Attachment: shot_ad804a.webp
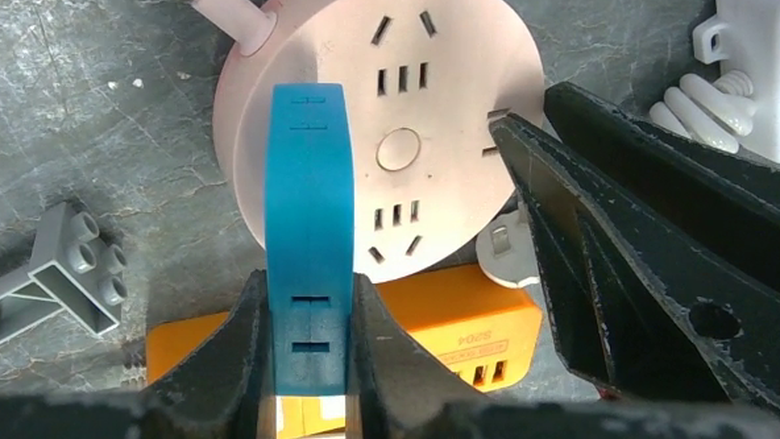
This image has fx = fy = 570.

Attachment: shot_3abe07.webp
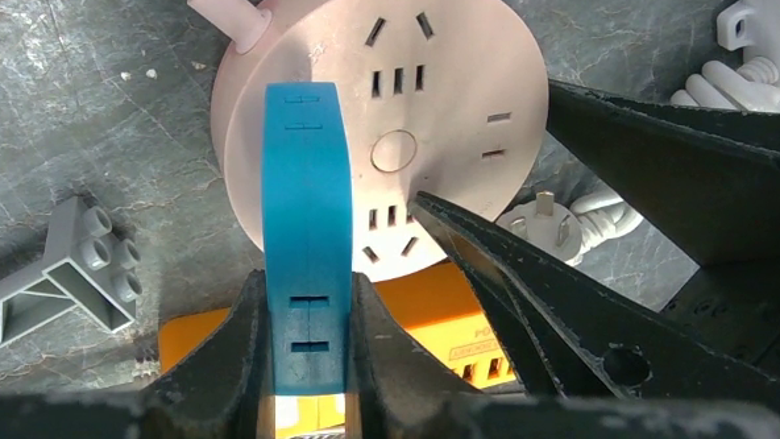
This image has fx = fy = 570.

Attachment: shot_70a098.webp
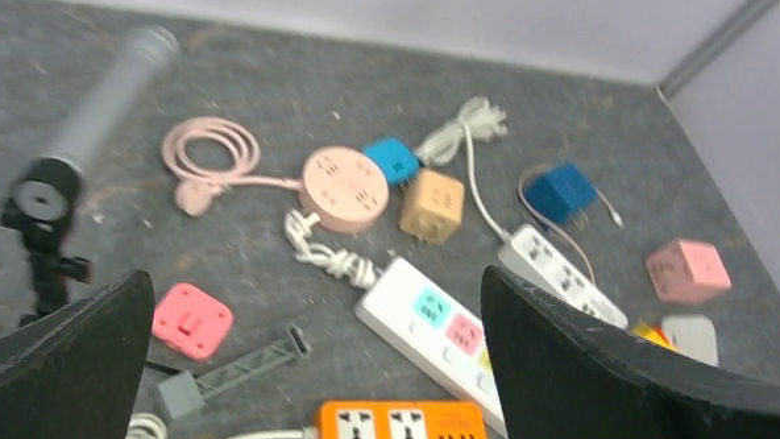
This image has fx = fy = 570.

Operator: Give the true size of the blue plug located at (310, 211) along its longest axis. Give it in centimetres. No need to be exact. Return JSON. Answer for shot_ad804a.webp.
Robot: {"estimate_cm": 7}
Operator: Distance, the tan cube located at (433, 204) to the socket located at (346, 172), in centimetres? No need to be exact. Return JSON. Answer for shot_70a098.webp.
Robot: {"estimate_cm": 11}
